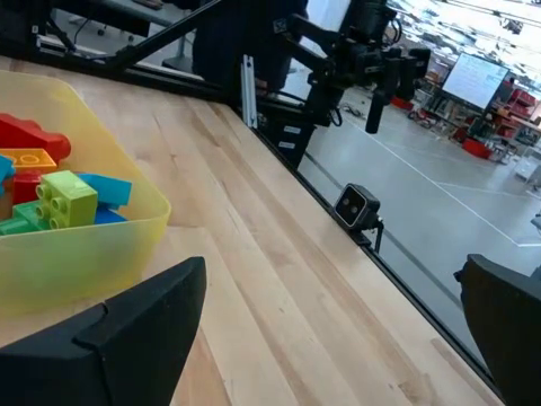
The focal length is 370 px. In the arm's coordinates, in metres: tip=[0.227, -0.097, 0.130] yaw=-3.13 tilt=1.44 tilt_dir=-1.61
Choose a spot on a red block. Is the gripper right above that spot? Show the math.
Red block: pixel (18, 133)
Where the gripper would land: below the picture
Offset right in the picture: about -0.237 m
Offset up in the picture: about 0.232 m
Picture right, in the arm's axes = (cos(yaw), sin(yaw)) = (cos(-3.13), sin(-3.13)) = (-1.000, -0.012)
Picture up, in the arm's axes = (-sin(yaw), cos(yaw)) = (0.012, -1.000)
Move = offset right * picture right + offset up * picture up = -0.237 * (-1.000, -0.012) + 0.232 * (0.012, -1.000) = (0.240, -0.229) m
Target = tip + move = (0.227, -0.097) + (0.240, -0.229) = (0.467, -0.326) m
Distance to move = sqrt(0.240^2 + (-0.229)^2) = 0.332 m
Lined up (within 0.02 m)? 0.332 >= 0.02, so no
